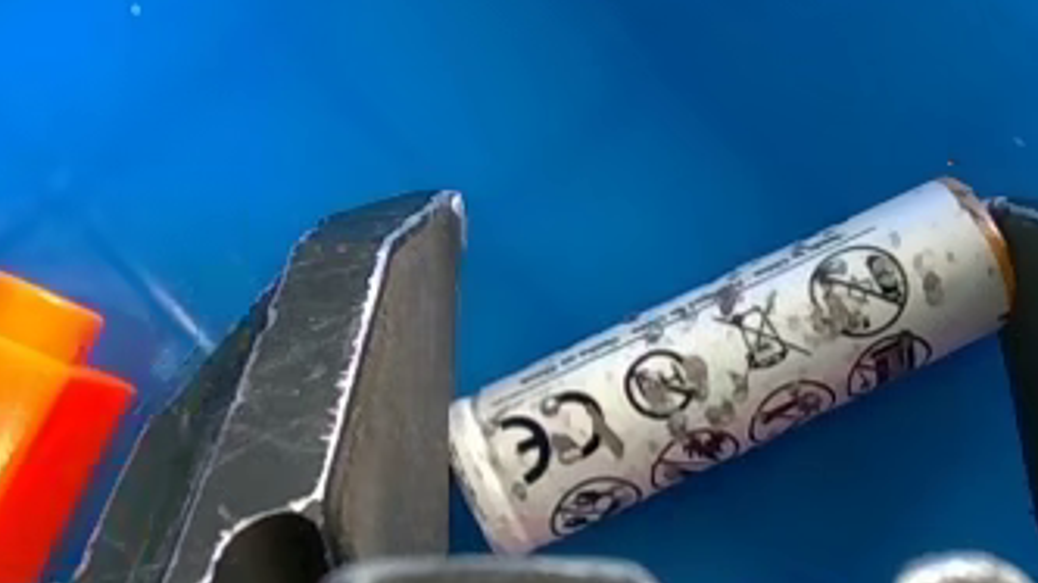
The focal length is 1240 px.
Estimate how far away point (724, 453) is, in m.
0.102
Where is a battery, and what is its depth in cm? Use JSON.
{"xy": [727, 360], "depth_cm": 10.1}
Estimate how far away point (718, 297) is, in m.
0.104
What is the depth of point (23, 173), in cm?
11.5
